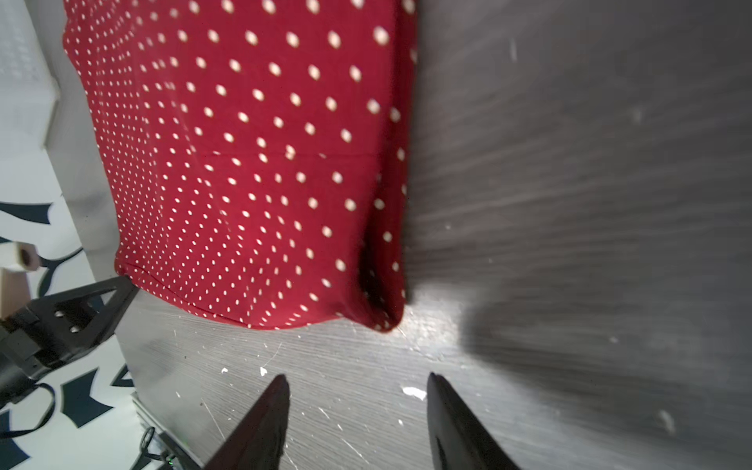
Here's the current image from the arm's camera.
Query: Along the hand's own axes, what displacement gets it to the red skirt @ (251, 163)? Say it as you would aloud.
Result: left: five centimetres; up: six centimetres; forward: six centimetres
